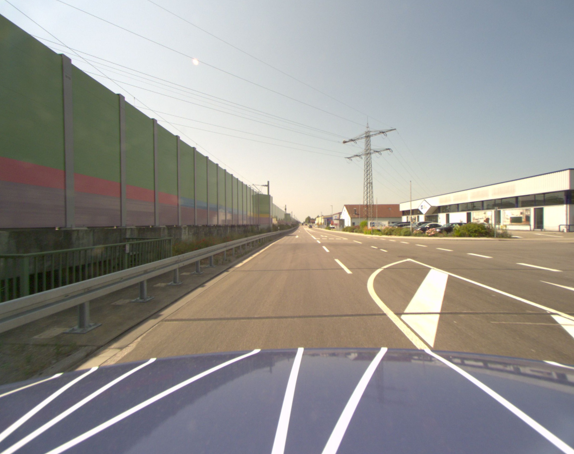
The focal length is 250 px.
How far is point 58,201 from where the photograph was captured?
22.2 feet

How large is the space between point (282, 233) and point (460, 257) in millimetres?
30122

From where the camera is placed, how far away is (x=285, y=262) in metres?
10.5

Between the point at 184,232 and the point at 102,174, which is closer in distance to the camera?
the point at 102,174

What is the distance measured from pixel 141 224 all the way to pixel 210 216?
291 inches

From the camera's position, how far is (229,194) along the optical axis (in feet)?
71.5

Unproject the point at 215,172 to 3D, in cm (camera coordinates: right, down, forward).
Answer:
(-519, -393, 1826)

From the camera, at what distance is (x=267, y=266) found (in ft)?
31.6

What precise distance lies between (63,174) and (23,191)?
3.61 ft

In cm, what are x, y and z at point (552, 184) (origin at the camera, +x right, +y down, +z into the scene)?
(2898, -465, 2521)

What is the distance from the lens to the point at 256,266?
990 centimetres

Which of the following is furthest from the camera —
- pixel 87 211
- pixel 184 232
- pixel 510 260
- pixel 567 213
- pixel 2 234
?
pixel 567 213

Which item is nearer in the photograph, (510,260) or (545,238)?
(510,260)

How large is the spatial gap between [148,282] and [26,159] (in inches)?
168

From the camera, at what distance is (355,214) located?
252ft

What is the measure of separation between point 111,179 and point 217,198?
10259mm

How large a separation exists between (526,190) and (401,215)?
4778 centimetres

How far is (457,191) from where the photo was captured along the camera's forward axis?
4172 centimetres

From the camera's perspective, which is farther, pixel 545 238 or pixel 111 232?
pixel 545 238

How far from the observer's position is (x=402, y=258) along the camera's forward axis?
33.4 ft

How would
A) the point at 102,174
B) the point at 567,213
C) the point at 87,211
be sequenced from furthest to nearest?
the point at 567,213 → the point at 102,174 → the point at 87,211

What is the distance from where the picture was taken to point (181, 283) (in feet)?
23.3

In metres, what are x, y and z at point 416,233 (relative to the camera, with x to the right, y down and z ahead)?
(14.83, 0.75, 27.25)
